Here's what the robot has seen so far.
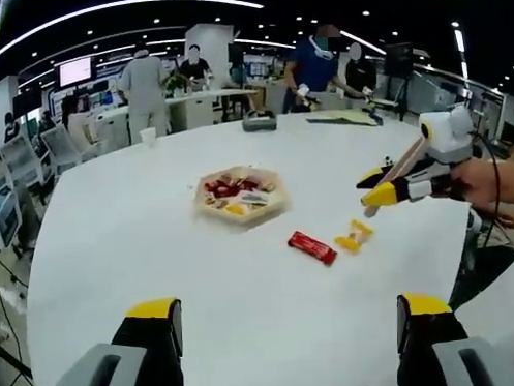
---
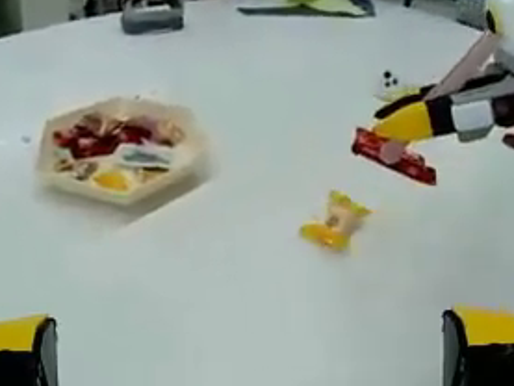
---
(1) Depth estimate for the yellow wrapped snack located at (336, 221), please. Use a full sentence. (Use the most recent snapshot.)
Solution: In camera coordinates, the yellow wrapped snack located at (336, 221) has a depth of 38.5 centimetres.
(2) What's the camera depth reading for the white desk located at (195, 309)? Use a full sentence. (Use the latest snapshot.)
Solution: The white desk located at (195, 309) has a depth from the camera of 30.7 centimetres.
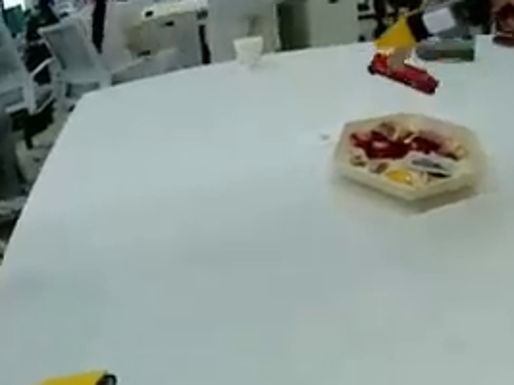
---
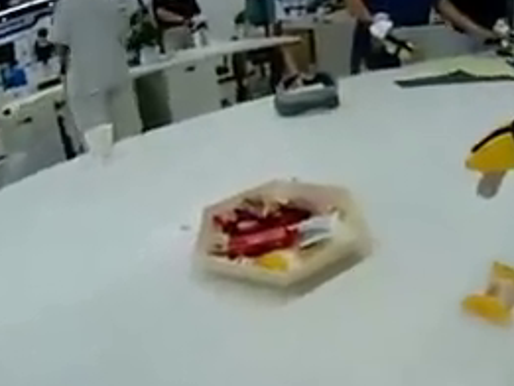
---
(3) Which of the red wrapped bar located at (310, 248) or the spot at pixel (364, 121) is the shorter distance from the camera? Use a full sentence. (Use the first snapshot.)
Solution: For the red wrapped bar located at (310, 248) versus the spot at pixel (364, 121), closer to the camera is the red wrapped bar located at (310, 248).
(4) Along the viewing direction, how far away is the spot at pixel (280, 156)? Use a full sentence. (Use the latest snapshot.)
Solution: Looking through the camera, the spot at pixel (280, 156) is about 77.2 centimetres away.
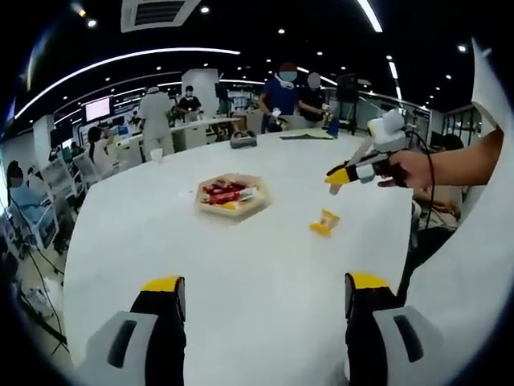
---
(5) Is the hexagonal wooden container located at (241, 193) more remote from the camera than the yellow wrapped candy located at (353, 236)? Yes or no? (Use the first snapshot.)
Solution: yes
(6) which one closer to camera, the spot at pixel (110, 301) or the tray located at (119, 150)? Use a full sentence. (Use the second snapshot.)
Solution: Of the spot at pixel (110, 301) and the tray located at (119, 150), the camera is closer to the spot at pixel (110, 301).
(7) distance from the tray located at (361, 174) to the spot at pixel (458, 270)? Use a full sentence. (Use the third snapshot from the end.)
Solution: The tray located at (361, 174) and the spot at pixel (458, 270) are 17.7 centimetres apart.
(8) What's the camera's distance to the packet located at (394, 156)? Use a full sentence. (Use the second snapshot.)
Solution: In camera coordinates, the packet located at (394, 156) has a depth of 31.7 centimetres.
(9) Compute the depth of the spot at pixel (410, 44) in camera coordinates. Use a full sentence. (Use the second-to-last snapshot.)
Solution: The spot at pixel (410, 44) sits 155.0 centimetres from the camera.
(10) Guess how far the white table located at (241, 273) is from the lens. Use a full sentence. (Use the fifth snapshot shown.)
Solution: The distance from the camera to the white table located at (241, 273) is 26.9 centimetres.
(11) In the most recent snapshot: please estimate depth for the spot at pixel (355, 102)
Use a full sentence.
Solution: The spot at pixel (355, 102) appears at a camera distance of 156.2 centimetres.
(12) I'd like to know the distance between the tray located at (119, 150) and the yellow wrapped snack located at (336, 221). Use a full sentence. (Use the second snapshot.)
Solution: The Euclidean distance from the tray located at (119, 150) to the yellow wrapped snack located at (336, 221) measures 25.4 centimetres.
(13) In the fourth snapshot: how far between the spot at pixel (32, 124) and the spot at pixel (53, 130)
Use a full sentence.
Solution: Taking depth into account, the spot at pixel (32, 124) and the spot at pixel (53, 130) are 16.1 centimetres apart.
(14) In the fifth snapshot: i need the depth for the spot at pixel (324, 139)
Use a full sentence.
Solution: The spot at pixel (324, 139) has a depth from the camera of 128.3 centimetres.
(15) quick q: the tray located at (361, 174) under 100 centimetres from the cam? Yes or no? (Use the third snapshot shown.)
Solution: yes
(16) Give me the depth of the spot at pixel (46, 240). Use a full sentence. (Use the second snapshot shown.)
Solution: Measured from the camera, the spot at pixel (46, 240) is 33.9 centimetres away.
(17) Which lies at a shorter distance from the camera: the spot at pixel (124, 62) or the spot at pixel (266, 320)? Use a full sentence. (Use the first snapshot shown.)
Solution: When the spot at pixel (124, 62) and the spot at pixel (266, 320) are compared by distance to the camera, the closer is the spot at pixel (266, 320).
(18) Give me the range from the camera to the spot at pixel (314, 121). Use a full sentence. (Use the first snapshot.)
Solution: The depth of the spot at pixel (314, 121) is 123.6 centimetres.
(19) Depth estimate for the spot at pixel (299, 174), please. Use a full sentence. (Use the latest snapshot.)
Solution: The scene depth at the spot at pixel (299, 174) is 62.8 centimetres.
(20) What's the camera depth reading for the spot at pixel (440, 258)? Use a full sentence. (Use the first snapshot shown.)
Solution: The spot at pixel (440, 258) sits 30.3 centimetres from the camera.
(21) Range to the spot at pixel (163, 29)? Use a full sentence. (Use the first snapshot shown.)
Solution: From the lens, the spot at pixel (163, 29) is about 426.6 centimetres away.
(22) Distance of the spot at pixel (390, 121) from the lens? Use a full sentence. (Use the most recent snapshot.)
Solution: The spot at pixel (390, 121) appears at a camera distance of 21.0 centimetres.
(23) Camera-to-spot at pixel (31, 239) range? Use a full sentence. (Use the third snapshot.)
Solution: The camera sees the spot at pixel (31, 239) at a depth of 49.6 centimetres.
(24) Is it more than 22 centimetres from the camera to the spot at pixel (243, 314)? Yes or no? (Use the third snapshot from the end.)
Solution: yes
